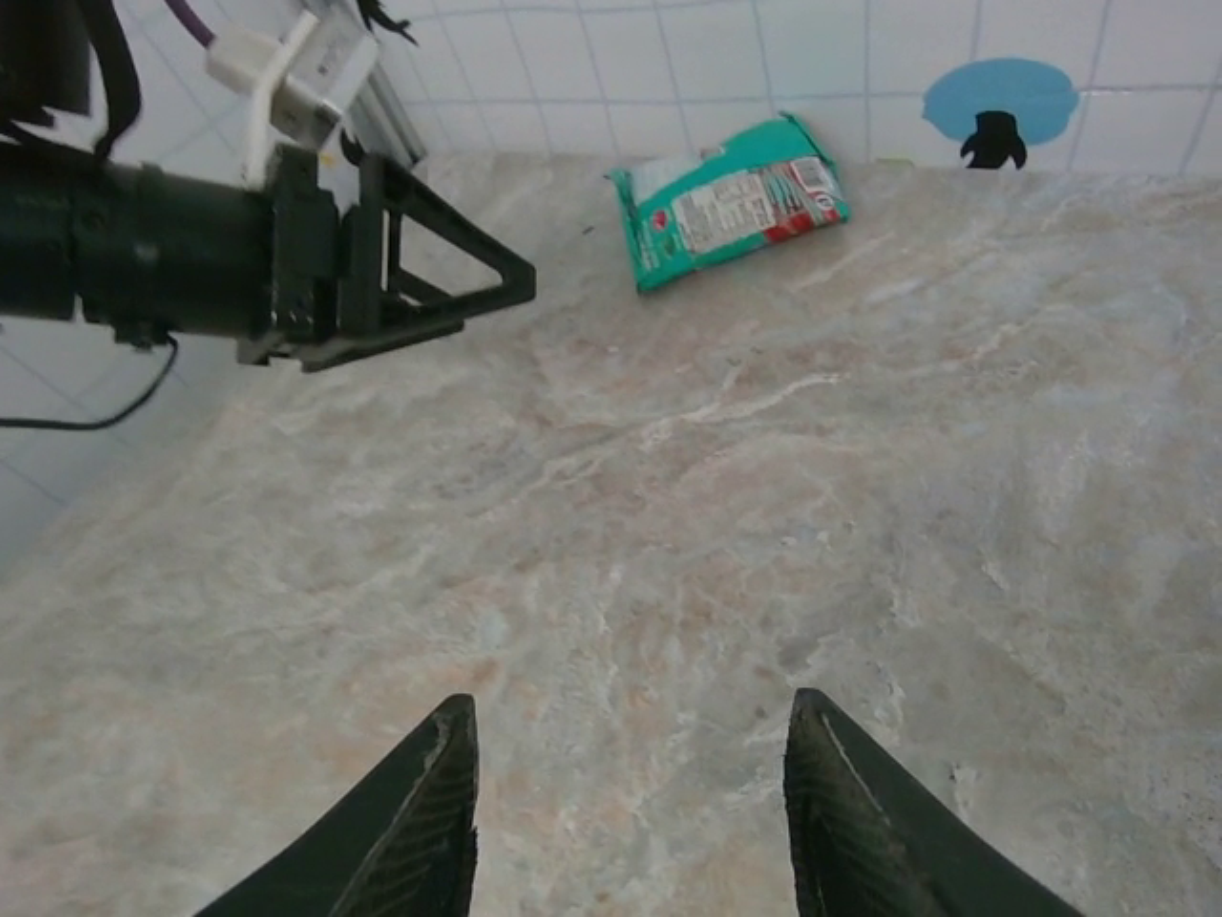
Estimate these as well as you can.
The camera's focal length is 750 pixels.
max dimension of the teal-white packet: 143 millimetres
